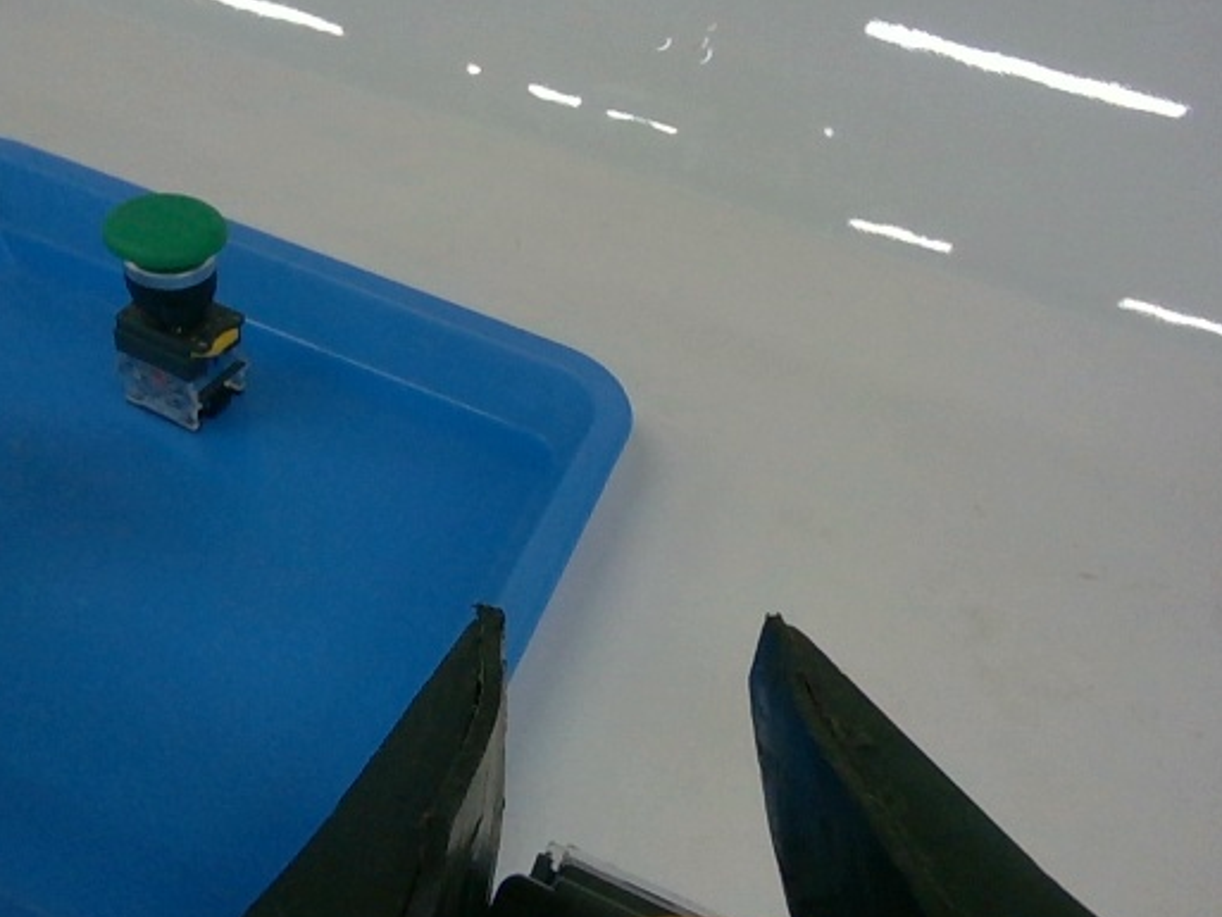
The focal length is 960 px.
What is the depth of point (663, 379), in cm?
41.2
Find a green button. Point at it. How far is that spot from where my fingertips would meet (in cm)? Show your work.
Where the fingertips would meet: pixel (625, 651), depth: about 10.1 cm
Green button: pixel (158, 229), depth: about 30.2 cm
Ahead = object depth - fingertip depth = 30.2 - 10.1 = 20.1 cm
Right of the fingertips: about -13.0 cm
Down from the fingertips: about -8.8 cm
Total distance = sqrt(ahead^2 + right^2 + down^2) = sqrt(20.1^2 + (-13.0)^2 + (-8.8)^2) = 25.5 cm
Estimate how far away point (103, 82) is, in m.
0.53
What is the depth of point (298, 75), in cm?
57.3
